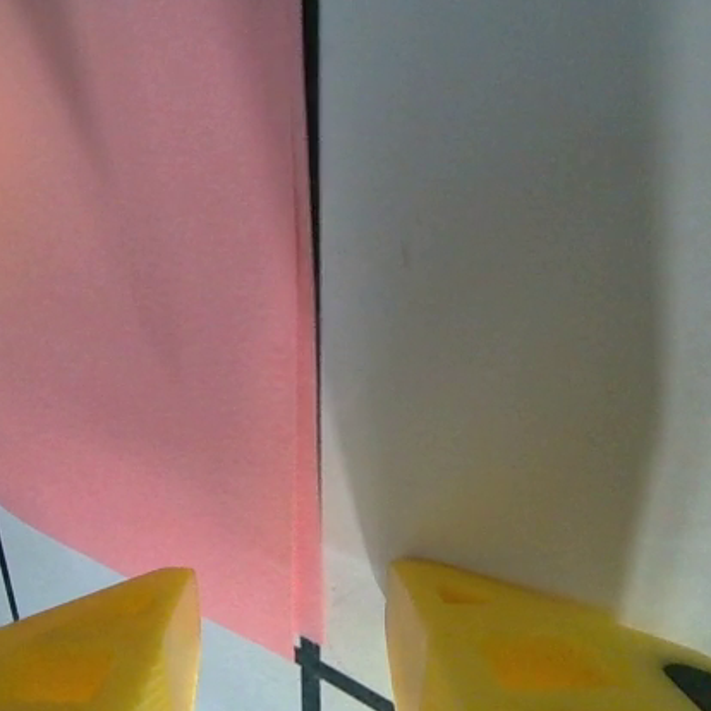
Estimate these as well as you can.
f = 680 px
<question>Do I correct left or right to get aligned with the pink paper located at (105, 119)?</question>
<answer>left</answer>
<question>How far should the end effector advance along its axis to be level with the pink paper (centimetres)? Round it.</question>
<answer>approx. 3 cm</answer>
<question>Going by the picture from the wrist, should the gripper shift up or shift down to point at the pink paper?</question>
<answer>up</answer>
